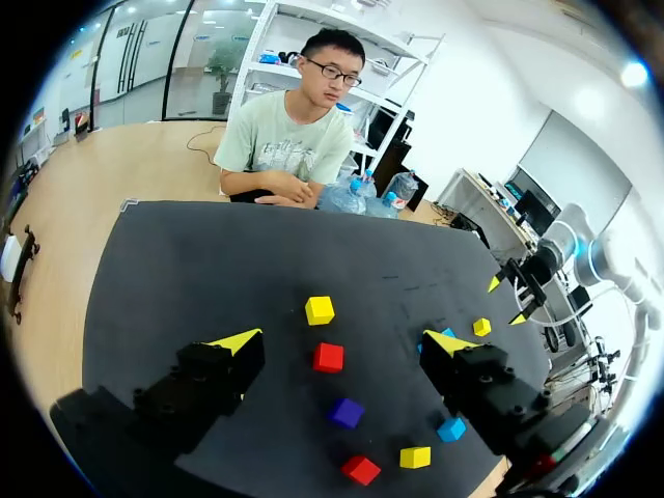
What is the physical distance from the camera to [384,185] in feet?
6.73

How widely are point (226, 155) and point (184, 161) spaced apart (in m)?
1.63

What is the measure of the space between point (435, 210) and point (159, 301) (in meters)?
3.04

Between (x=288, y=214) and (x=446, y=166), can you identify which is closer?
(x=288, y=214)

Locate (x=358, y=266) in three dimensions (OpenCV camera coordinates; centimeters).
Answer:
(3.1, 2.4, 41.3)

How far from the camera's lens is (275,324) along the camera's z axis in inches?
10.81

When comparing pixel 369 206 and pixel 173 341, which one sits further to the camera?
pixel 369 206

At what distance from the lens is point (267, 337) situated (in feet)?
0.84

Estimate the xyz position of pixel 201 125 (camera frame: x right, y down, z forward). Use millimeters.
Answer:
(-1947, -1788, 2177)

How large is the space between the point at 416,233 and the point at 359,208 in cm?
74.8

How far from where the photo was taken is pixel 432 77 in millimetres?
1614

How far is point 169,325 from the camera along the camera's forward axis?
0.20m

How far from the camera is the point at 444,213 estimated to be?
286.6 centimetres

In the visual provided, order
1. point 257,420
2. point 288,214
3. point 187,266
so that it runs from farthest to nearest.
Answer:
1. point 288,214
2. point 187,266
3. point 257,420

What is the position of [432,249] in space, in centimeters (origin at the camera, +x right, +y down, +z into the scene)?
(25.0, -1.2, 57.2)

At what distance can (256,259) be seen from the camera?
0.33 m

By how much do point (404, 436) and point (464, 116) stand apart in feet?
9.73

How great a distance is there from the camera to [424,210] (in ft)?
8.53

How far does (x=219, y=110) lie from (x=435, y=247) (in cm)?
336.7

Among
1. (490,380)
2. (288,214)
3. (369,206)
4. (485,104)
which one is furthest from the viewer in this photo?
(485,104)

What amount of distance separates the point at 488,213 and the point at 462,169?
2.794 ft

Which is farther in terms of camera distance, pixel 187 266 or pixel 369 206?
pixel 369 206

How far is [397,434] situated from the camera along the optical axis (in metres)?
0.22
